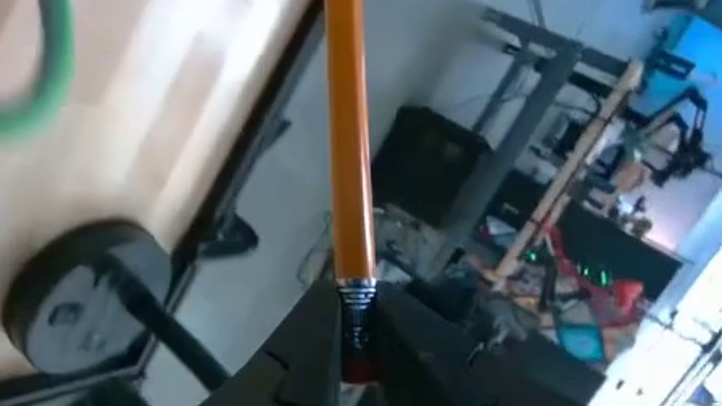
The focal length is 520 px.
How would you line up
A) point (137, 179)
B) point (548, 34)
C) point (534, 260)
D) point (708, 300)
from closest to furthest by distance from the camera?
point (137, 179) → point (548, 34) → point (534, 260) → point (708, 300)

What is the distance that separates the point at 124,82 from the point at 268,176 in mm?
1788

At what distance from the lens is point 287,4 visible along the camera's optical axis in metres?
0.416

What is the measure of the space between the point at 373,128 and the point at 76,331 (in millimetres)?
2313

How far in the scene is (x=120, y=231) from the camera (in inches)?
14.81

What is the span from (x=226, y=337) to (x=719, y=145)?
3463mm

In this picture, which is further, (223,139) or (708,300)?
(708,300)

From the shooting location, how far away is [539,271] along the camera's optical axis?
3.234 meters

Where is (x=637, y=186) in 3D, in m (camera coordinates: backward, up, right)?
(-3.662, 0.111, 1.836)

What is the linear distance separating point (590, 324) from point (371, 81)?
2.113m

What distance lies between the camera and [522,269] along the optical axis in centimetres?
325.9

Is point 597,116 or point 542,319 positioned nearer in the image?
point 597,116

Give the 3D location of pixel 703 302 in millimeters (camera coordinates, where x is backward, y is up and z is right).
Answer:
(-3667, -664, 2274)

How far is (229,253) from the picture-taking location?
481 mm

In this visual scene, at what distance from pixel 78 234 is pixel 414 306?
1.108 feet

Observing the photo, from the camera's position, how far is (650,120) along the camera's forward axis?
122.69 inches

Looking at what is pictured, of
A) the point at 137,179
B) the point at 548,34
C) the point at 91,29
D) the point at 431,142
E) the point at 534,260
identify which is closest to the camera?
the point at 91,29

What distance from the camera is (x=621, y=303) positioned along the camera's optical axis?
305.6 cm

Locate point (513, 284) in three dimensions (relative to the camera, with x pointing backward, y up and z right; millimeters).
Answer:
(-3313, -502, 928)

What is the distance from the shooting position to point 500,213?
310.0 centimetres

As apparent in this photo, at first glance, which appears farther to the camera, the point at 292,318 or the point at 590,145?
the point at 590,145

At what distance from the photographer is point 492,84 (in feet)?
11.604

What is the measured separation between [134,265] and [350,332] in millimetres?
338
